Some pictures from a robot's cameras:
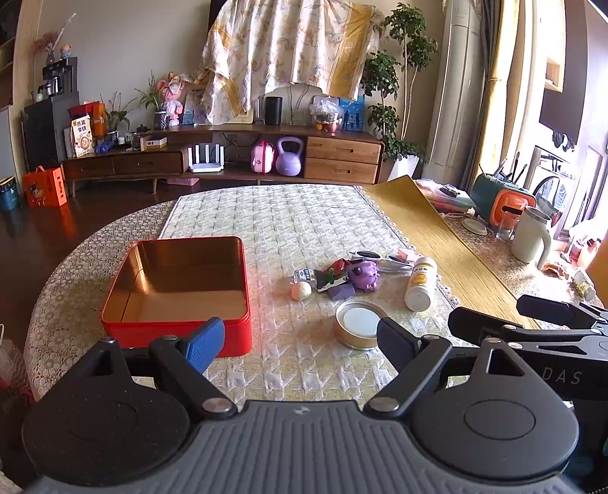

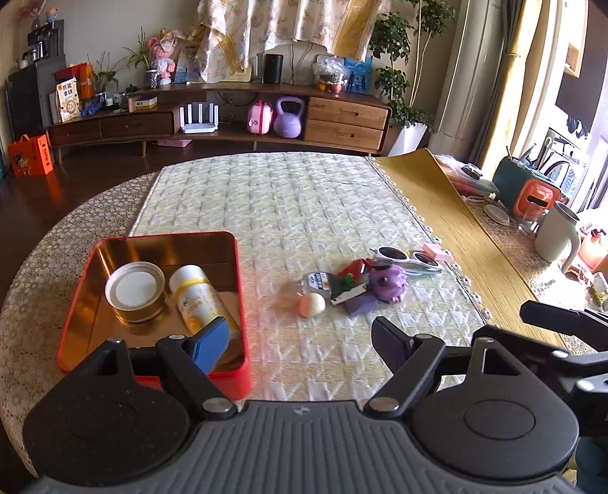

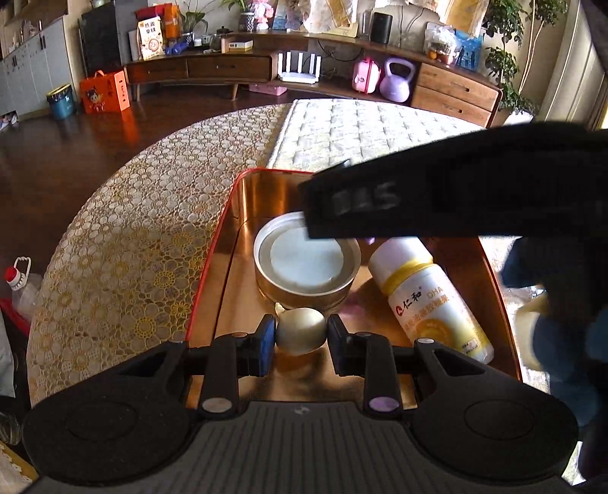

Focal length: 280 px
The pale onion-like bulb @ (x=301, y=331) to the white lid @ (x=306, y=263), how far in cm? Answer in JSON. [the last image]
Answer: {"answer_cm": 7}
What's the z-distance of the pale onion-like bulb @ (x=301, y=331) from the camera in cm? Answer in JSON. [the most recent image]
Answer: {"answer_cm": 14}
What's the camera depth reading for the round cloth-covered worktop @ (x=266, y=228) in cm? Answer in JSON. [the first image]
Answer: {"answer_cm": 59}
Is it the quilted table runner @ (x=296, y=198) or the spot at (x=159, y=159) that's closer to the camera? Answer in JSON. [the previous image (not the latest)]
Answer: {"answer": "quilted table runner @ (x=296, y=198)"}
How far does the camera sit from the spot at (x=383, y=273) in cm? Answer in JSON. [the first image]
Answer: {"answer_cm": 49}
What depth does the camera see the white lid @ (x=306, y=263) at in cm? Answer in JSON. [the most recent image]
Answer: {"answer_cm": 20}
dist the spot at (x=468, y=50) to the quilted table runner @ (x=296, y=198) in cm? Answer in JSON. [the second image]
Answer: {"answer_cm": 169}
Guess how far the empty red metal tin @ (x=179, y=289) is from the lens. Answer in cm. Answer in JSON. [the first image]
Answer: {"answer_cm": 40}
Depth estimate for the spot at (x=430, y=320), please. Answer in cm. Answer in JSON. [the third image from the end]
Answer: {"answer_cm": 39}
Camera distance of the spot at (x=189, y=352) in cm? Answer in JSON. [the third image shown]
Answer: {"answer_cm": 9}
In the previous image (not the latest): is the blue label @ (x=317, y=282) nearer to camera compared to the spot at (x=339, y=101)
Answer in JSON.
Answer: {"answer": true}
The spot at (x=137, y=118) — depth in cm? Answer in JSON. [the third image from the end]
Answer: {"answer_cm": 179}
